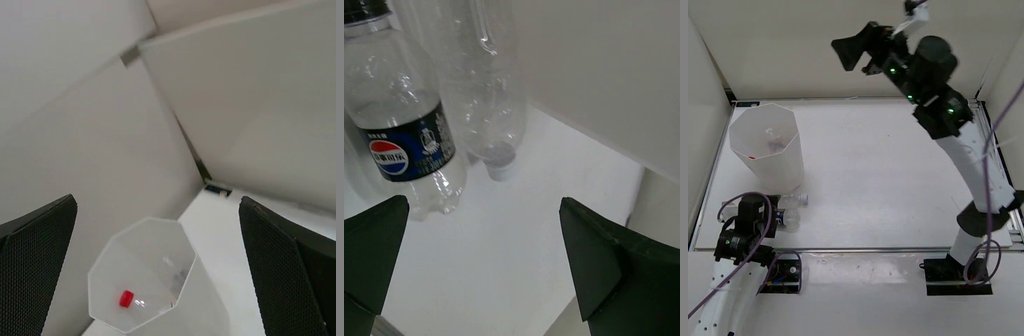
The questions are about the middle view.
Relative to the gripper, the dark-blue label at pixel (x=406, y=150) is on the left.
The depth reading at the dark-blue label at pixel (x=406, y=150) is 17.0 centimeters.
